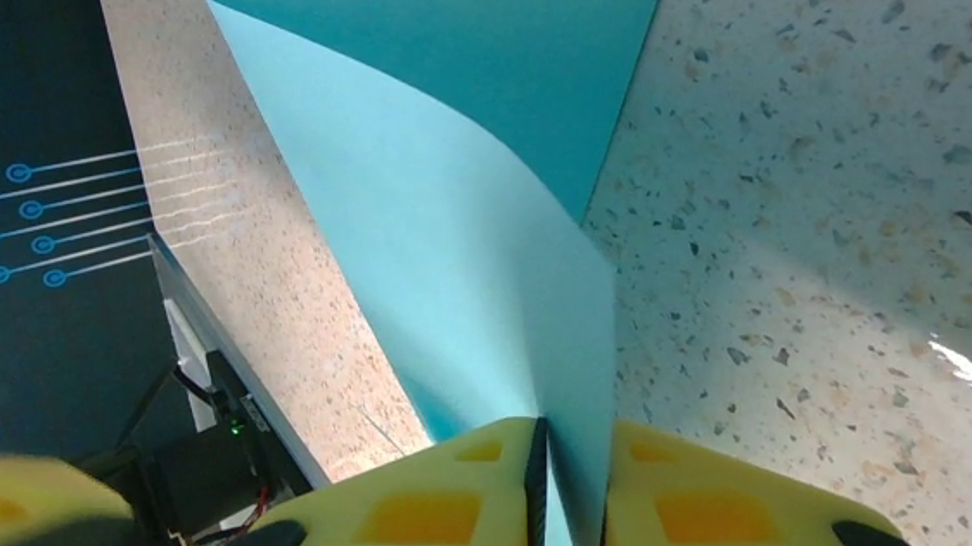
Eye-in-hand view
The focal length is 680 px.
The up/down offset of the paper at 492,19 from the tool axis, in the gripper's frame, is 5.1 centimeters up.
To center on the paper at 492,19, the arm must translate left.
In the pointing direction, the distance still to close between the jaws and the paper at 492,19 is 3.7 centimeters.
